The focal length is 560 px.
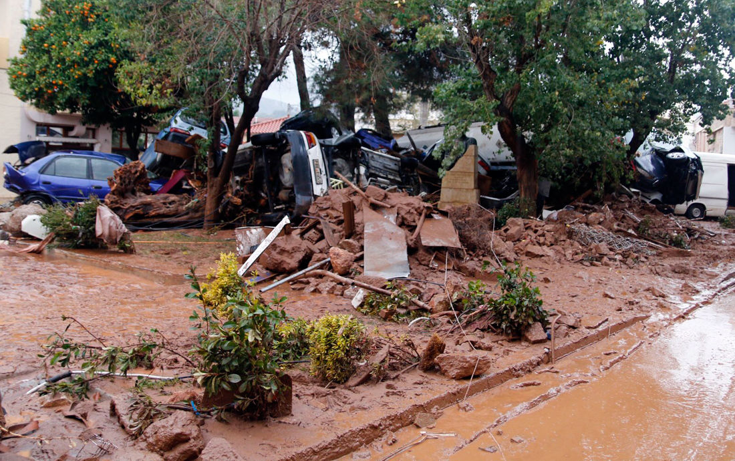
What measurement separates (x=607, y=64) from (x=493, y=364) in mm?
8809

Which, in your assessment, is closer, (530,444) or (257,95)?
(530,444)

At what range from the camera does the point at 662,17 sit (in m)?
12.4

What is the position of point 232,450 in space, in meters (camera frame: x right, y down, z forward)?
(-0.71, 1.17, 2.96)

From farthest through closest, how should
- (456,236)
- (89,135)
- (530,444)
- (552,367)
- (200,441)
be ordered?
1. (89,135)
2. (456,236)
3. (552,367)
4. (530,444)
5. (200,441)

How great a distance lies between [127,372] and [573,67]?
33.8 ft

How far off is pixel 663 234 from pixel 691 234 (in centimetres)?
164

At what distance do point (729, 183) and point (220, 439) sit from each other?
70.5 feet

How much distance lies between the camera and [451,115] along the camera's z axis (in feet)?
35.9

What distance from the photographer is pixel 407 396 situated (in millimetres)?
3988

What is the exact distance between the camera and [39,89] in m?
17.5

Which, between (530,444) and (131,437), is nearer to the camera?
(131,437)

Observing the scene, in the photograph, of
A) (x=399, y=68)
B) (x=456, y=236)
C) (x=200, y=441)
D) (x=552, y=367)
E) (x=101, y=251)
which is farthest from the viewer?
(x=399, y=68)

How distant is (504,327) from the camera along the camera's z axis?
5523 millimetres

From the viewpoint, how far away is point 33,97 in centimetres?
1772

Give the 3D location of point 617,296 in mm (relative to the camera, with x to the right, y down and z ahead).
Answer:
(3476, 924, 7742)

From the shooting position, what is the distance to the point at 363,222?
8.45m

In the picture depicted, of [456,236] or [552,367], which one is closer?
[552,367]

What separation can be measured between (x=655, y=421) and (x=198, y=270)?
668cm

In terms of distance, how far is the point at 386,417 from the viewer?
143 inches

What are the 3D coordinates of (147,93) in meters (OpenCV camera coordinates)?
(-4.23, -2.64, 10.70)

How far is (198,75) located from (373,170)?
433 centimetres

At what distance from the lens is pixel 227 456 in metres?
2.92
